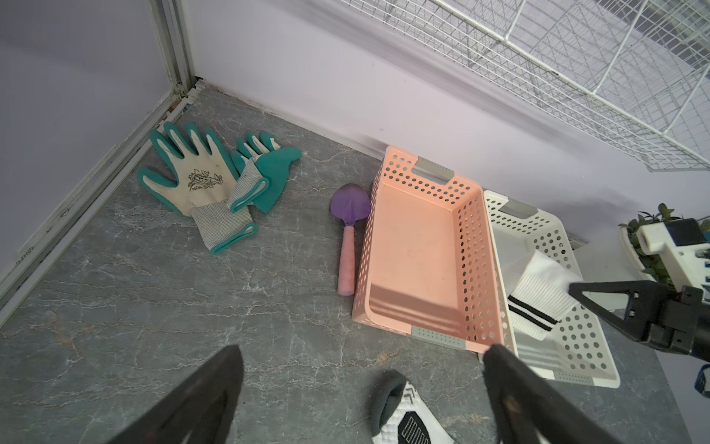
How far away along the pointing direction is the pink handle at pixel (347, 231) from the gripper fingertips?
11.7 in
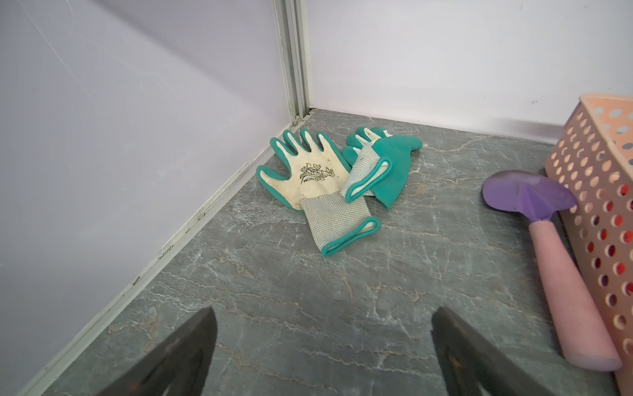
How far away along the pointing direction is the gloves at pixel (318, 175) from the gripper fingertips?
8.1 in
